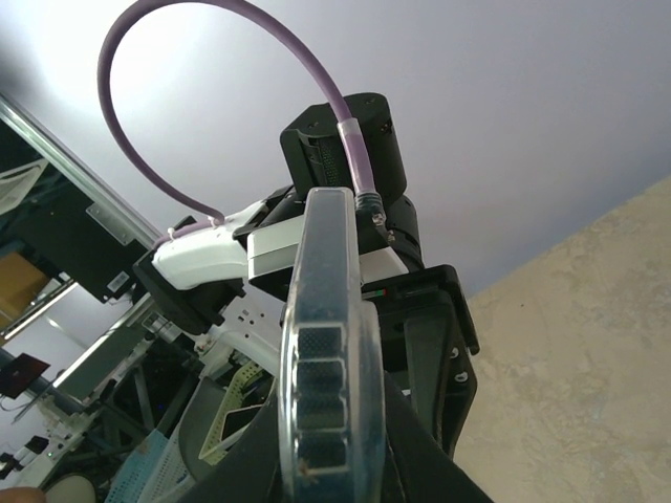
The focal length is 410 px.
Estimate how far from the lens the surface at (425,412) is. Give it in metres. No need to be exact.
Approximately 0.17 m.

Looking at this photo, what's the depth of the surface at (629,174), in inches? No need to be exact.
Approximately 27 in.

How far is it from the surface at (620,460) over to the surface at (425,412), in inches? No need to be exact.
Approximately 14 in.

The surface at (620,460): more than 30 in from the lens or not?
No.

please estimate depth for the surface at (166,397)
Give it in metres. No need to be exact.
Approximately 3.38 m.

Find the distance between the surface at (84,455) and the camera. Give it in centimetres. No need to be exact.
Approximately 269 cm.

